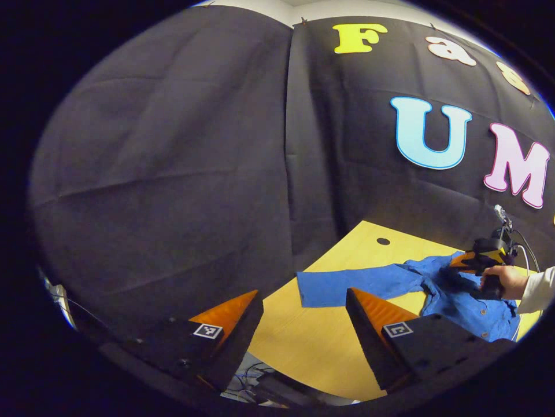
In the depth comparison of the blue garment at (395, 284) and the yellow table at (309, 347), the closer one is the yellow table.
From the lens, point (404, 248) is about 55.6 centimetres away.
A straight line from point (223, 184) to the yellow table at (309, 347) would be 65.2 centimetres long.
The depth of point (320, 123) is 78.2 centimetres.
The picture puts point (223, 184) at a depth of 69.4 centimetres.
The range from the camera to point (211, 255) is 70.3 centimetres.
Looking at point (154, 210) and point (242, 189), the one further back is point (242, 189).
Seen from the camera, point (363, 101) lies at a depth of 59.2 centimetres.
